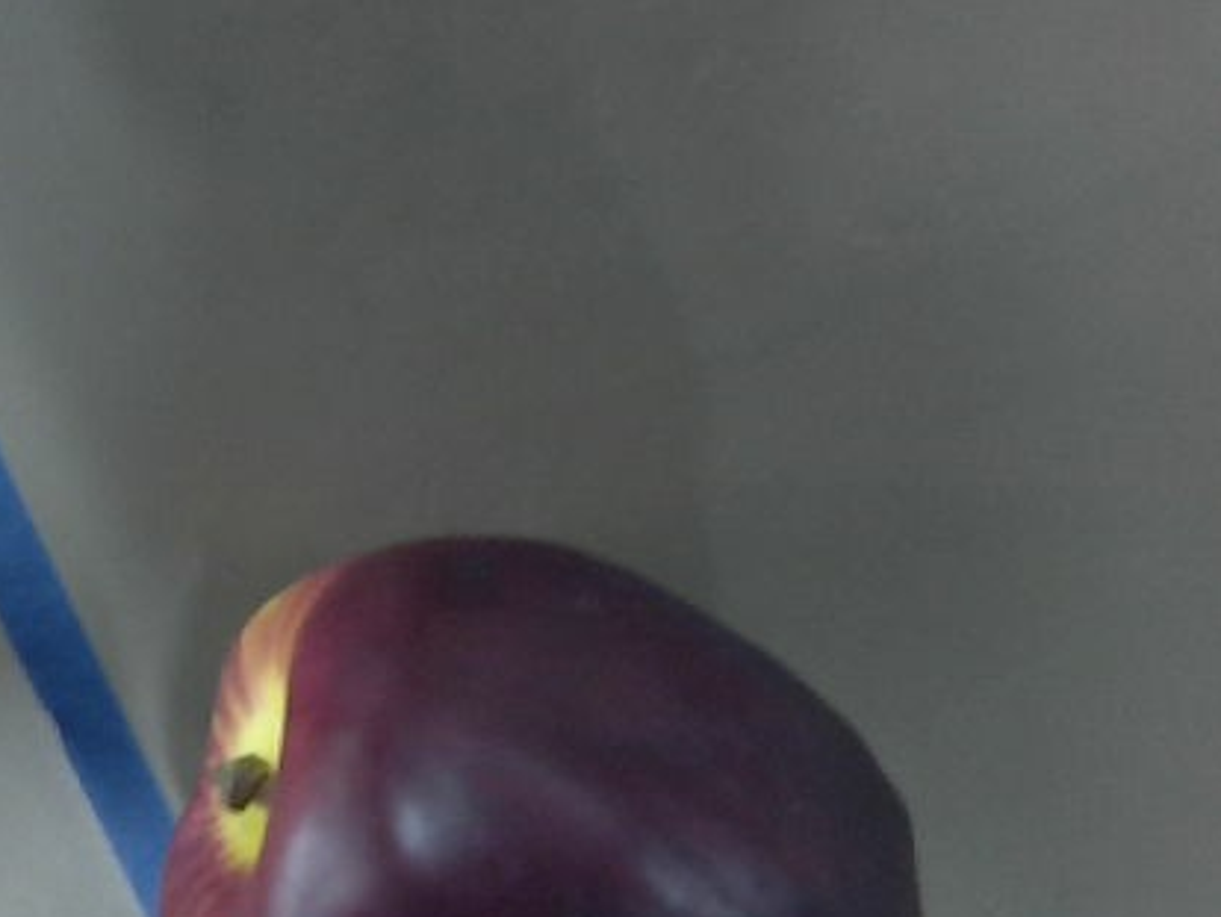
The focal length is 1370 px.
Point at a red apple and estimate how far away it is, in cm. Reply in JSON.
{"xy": [544, 909], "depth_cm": 13.1}
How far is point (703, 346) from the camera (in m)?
0.179
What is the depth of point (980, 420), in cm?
18.5
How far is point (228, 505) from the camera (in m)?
0.178
